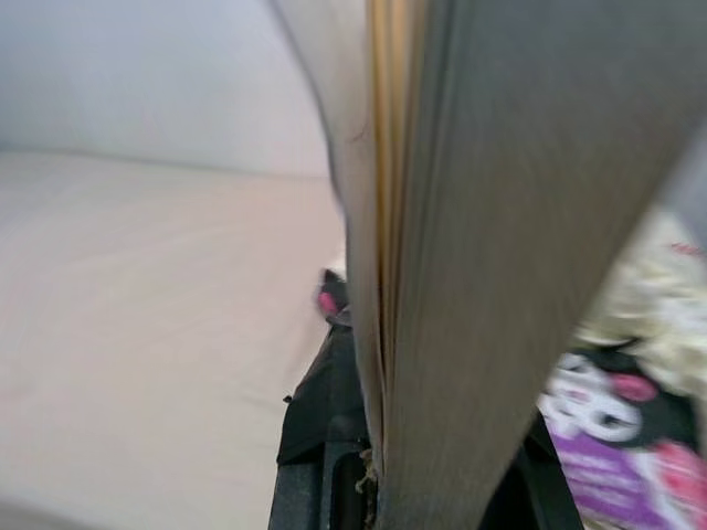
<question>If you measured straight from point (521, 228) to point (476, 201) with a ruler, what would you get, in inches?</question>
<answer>around 0.3 inches</answer>
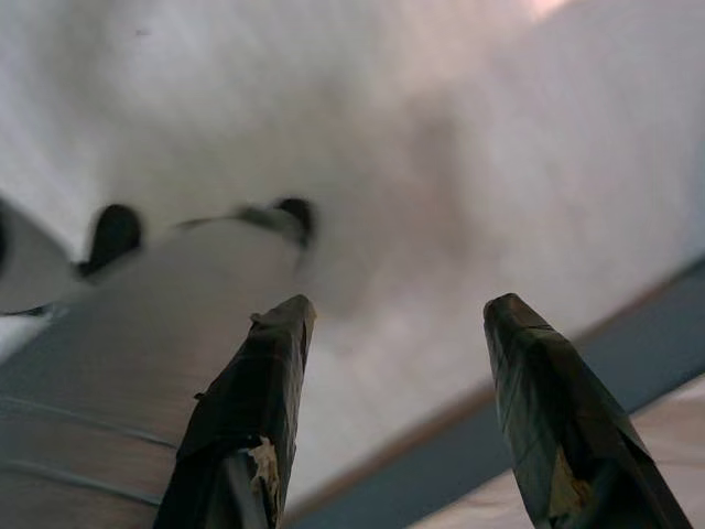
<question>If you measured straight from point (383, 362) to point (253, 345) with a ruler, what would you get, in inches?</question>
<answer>around 22.4 inches</answer>
